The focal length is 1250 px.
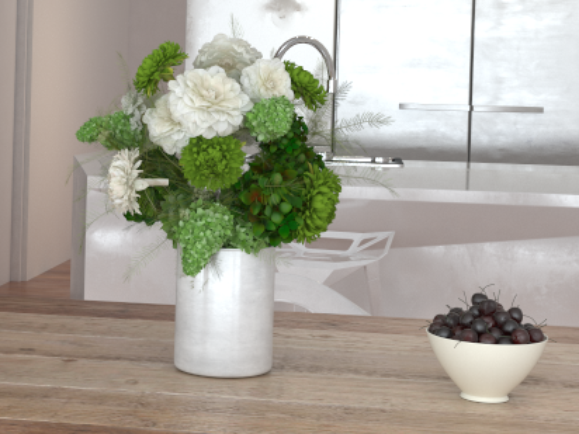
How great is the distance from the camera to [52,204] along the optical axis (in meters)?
7.73

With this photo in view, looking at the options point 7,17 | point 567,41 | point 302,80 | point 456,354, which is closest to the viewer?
point 456,354

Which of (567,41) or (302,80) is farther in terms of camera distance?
(567,41)

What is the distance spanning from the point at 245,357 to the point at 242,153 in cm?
26

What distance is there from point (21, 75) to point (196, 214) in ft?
18.9

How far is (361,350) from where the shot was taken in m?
1.84

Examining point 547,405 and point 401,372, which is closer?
point 547,405

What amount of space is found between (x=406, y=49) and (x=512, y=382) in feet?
12.4

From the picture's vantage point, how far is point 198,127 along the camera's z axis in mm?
1535

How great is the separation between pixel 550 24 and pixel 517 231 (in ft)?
6.63

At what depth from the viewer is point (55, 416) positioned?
1391mm

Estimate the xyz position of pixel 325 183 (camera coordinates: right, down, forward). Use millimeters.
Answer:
(46, -44, 1623)

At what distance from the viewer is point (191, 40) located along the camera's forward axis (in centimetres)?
525

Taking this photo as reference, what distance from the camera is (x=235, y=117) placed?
5.07 ft

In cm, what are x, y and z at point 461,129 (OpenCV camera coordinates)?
(71, -36, 522)

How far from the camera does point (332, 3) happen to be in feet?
17.1

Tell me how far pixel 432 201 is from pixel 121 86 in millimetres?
6659

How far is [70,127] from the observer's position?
26.6ft

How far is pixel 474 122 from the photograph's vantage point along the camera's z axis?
522cm

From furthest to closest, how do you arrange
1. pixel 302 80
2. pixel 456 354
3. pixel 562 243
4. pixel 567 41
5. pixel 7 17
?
pixel 7 17 → pixel 567 41 → pixel 562 243 → pixel 302 80 → pixel 456 354

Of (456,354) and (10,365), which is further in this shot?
(10,365)

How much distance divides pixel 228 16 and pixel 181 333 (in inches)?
147

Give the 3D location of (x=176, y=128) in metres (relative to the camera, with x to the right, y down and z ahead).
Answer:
(-0.14, -0.11, 1.56)
